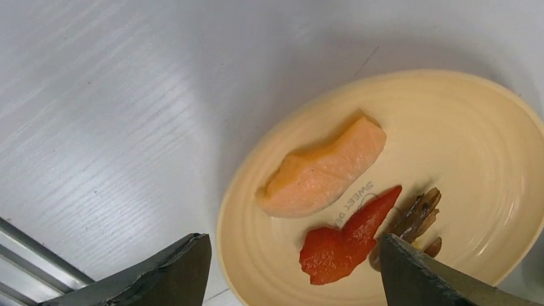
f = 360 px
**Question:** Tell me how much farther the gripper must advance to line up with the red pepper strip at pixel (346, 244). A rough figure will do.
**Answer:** 4 centimetres

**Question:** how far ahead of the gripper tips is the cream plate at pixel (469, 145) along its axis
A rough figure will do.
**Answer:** 7 centimetres

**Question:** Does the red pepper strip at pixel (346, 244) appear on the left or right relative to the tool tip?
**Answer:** right

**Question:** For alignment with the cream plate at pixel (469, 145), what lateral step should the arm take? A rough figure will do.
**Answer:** right by 10 centimetres

